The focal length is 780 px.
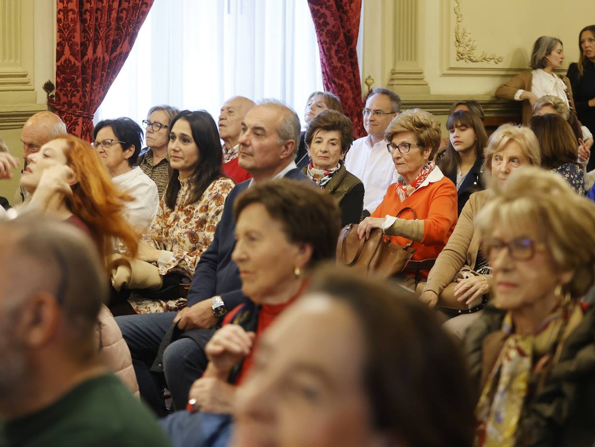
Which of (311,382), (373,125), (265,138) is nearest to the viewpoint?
(311,382)

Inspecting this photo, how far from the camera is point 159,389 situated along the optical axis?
129 inches

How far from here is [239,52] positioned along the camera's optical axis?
6.89 meters

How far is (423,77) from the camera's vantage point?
725cm

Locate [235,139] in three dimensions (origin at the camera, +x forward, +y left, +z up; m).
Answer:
(5.43, 0.43, 0.58)

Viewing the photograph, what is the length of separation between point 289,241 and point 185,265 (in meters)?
1.47

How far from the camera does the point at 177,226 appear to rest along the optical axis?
3.78m

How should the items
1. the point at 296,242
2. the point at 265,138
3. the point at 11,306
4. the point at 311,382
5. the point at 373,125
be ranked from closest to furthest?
the point at 311,382 < the point at 11,306 < the point at 296,242 < the point at 265,138 < the point at 373,125

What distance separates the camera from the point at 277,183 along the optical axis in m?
2.17

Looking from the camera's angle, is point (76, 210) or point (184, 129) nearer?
point (76, 210)

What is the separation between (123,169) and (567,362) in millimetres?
3449

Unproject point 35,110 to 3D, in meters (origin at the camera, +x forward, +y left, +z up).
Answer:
(5.85, 1.96, 0.85)

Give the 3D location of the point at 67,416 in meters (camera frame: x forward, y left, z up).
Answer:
(1.25, 0.37, -0.31)

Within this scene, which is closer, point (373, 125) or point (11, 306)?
point (11, 306)

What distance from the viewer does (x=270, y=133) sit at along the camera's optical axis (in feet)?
11.4

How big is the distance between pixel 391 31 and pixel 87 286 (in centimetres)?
629

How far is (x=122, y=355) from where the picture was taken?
2534 mm

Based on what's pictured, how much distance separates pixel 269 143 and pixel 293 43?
3862 mm

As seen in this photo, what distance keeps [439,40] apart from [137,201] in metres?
4.23

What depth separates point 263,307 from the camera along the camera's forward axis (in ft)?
7.11

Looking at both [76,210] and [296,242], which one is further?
[76,210]

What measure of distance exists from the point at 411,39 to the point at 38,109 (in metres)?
3.39

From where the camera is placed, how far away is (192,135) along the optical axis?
13.1ft
